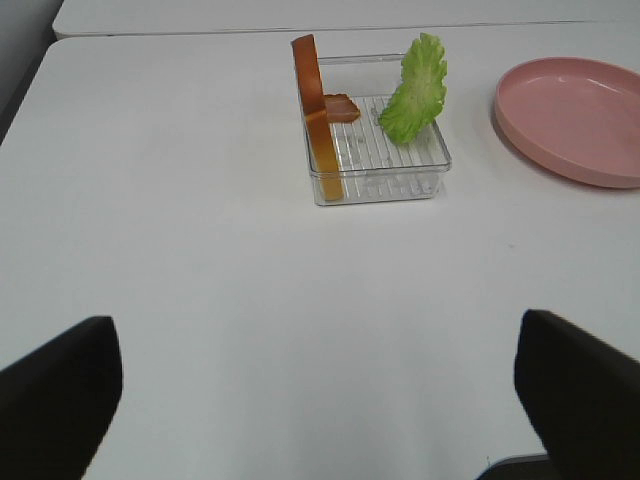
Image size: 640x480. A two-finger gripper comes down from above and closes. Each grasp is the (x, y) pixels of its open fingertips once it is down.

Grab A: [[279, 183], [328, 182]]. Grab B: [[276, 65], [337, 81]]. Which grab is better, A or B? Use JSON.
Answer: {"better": "B", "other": "misses"}

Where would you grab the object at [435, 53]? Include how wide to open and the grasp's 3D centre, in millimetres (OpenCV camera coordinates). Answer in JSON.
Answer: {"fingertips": [[279, 68], [329, 73]], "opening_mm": 49, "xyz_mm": [-13, -139, 468]}

